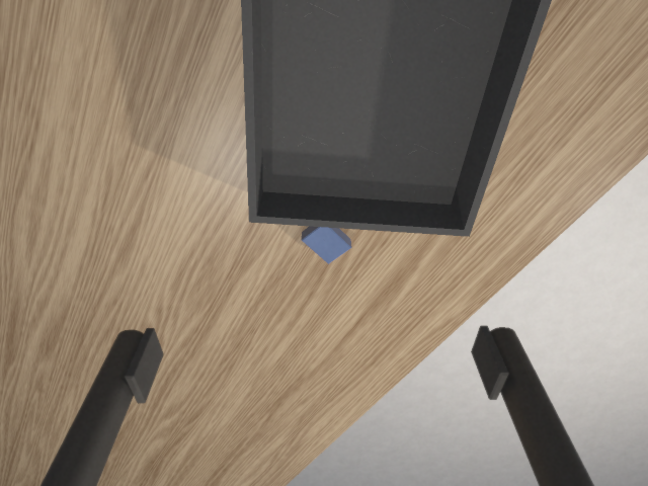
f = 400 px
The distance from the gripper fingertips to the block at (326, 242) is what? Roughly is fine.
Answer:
0.33 metres
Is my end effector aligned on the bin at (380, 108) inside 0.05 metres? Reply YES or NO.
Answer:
NO
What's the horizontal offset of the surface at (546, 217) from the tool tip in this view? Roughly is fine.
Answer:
right 0.26 metres
